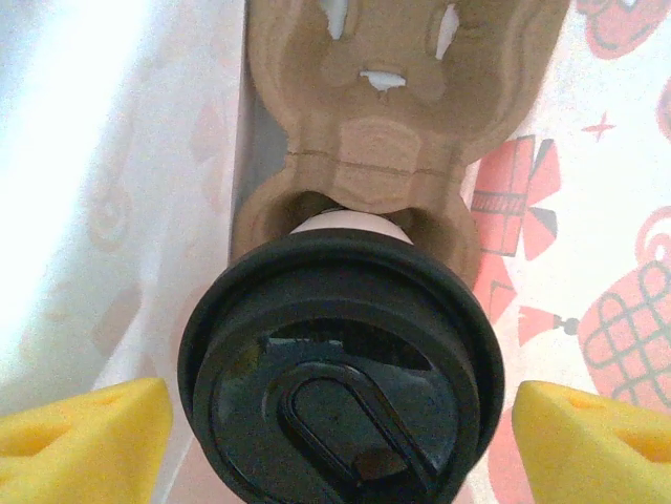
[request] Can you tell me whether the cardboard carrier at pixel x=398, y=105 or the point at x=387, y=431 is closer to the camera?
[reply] point at x=387, y=431
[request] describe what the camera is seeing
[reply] A cup with a black lid sits in a brown molded carrier, with red-and-white printed material around it and a yellow gripper finger on either side.
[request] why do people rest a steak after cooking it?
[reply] Resting lets the juices settle so less runs out when it's cut.
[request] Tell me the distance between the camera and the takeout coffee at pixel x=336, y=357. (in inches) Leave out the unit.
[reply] 3.4
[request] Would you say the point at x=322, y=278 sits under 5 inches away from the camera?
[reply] Yes
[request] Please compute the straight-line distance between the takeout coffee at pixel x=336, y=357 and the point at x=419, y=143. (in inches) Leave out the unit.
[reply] 3.9
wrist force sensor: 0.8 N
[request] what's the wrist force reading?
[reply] 0.8 N
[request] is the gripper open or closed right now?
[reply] It's open, with its two yellow fingers spread apart.
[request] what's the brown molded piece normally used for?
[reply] It's normally used to hold drink cups upright while carrying them.
